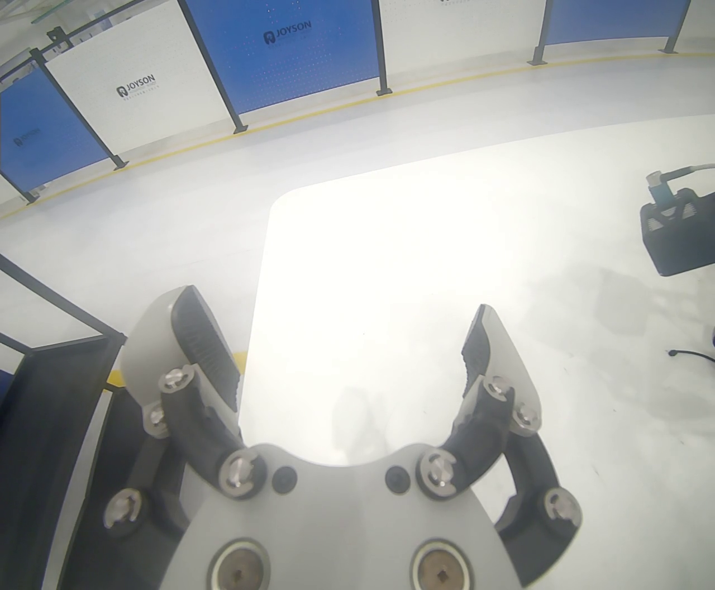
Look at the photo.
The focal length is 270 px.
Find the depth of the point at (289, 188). 175.3 centimeters
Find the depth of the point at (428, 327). 26.7 centimeters
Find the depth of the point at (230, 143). 239.9 centimeters
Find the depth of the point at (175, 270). 148.0 centimeters
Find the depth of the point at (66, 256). 184.8 centimeters
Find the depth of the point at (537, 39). 216.3 centimeters
